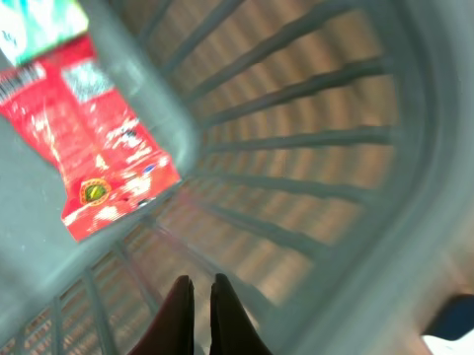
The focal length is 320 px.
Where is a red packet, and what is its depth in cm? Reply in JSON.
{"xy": [57, 98], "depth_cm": 27.1}
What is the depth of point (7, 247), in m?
0.285
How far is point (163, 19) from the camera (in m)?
0.250
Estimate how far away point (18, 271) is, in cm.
28.9
